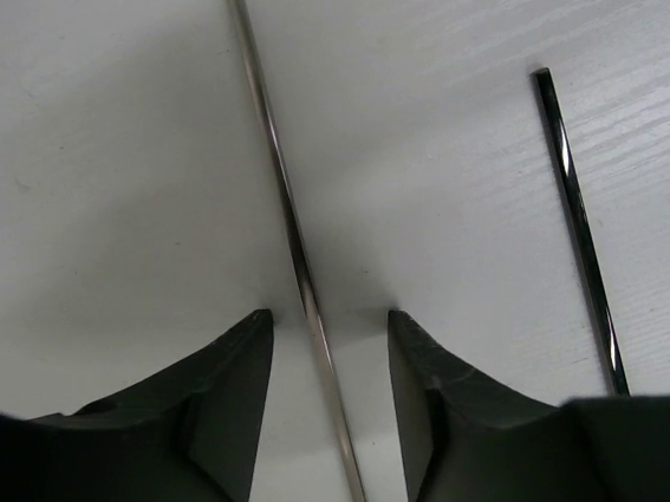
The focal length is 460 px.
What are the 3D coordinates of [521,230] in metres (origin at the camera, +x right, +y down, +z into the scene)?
(0.053, -0.006, 0.130)

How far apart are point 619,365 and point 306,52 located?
0.467 ft

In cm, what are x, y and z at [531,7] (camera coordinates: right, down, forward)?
(4.3, -5.4, 10.2)

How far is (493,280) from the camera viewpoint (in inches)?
5.50

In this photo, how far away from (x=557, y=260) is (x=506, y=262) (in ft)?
0.049

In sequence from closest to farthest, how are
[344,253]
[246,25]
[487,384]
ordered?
[487,384]
[246,25]
[344,253]

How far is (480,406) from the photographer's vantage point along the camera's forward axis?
7.1 centimetres

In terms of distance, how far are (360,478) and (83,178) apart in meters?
0.159

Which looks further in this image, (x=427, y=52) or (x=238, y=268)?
(x=238, y=268)

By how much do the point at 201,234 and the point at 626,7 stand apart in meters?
0.119

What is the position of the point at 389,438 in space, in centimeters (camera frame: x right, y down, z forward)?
(2.2, 7.5, 18.1)

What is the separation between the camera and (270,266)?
141mm

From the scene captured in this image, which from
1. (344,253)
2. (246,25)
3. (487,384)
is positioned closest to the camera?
(487,384)

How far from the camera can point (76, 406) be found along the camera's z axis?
0.593ft

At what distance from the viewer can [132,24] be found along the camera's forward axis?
0.109m

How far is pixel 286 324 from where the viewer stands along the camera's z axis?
0.153m

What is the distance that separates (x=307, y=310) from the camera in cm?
14.9

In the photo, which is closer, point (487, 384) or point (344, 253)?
point (487, 384)

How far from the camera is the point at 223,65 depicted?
112 millimetres

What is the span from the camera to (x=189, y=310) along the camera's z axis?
15.2 cm

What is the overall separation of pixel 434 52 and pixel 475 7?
0.49 inches

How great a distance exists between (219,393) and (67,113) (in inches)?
3.28
